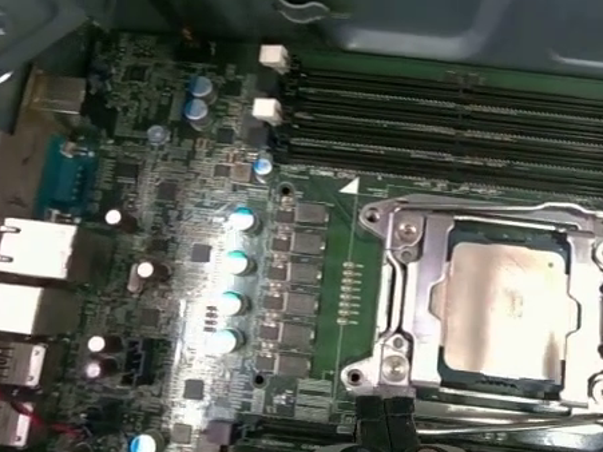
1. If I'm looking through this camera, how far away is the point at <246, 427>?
Roughly 167 millimeters.
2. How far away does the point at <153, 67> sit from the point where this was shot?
That's 205 millimeters.
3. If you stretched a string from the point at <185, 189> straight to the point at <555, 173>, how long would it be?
Close to 134 millimeters.
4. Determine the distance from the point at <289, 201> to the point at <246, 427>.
That's roughly 76 millimeters.
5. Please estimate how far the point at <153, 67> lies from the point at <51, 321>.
It comes to 98 millimeters.
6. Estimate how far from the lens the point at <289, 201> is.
Estimated at 190 millimeters.
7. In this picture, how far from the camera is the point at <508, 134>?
Approximately 188 millimeters.
